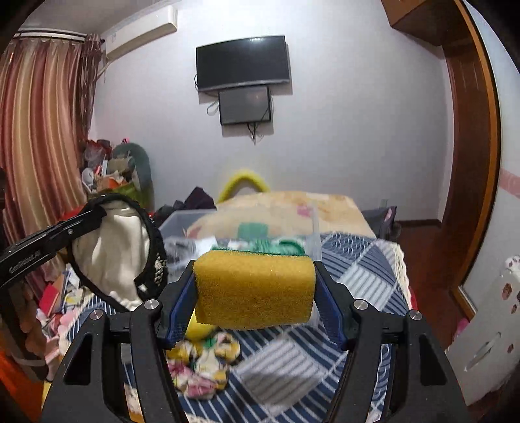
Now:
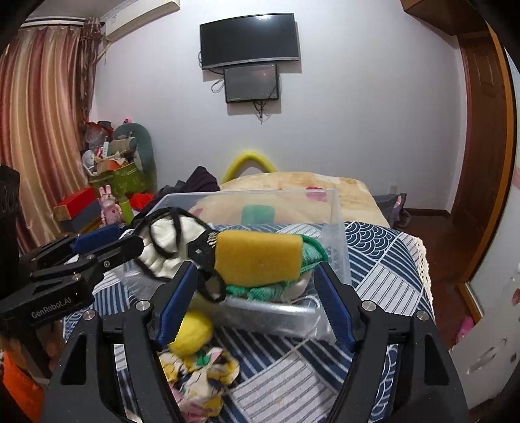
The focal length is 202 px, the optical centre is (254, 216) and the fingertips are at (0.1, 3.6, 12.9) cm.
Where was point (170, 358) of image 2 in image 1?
[182, 343]
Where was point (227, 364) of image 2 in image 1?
[230, 345]
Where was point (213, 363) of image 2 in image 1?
[219, 344]
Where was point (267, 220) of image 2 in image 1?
[262, 235]
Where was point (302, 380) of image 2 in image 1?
[291, 357]
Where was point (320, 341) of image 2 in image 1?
[306, 327]
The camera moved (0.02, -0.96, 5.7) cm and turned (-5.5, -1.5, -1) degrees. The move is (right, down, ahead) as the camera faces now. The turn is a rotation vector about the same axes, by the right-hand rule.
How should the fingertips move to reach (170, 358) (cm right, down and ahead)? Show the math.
In image 1: (182, 343)
Lens distortion: too large to triangulate
Depth: about 14.5 cm
Right of the camera: about -8.1 cm
Down from the camera: about 13.6 cm
From the fingertips = (right, down, depth) - fingertips = (-8.1, 13.6, 14.5) - (0.1, 3.6, 12.9) = (-8.2, 10.0, 1.6) cm
Is that point where the fingertips would close? no
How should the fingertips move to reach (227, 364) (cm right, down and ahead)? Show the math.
In image 1: (230, 345)
Lens distortion: too large to triangulate
Depth: about 13.7 cm
Right of the camera: about -2.3 cm
Down from the camera: about 12.7 cm
From the fingertips = (right, down, depth) - fingertips = (-2.3, 12.7, 13.7) - (0.1, 3.6, 12.9) = (-2.4, 9.1, 0.8) cm
Is that point where the fingertips would close? no
